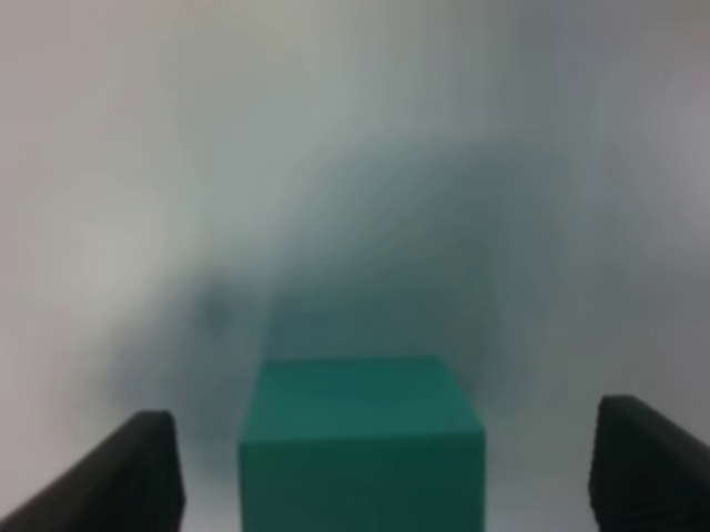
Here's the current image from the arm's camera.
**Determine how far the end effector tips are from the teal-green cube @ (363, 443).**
about 1.6 centimeters

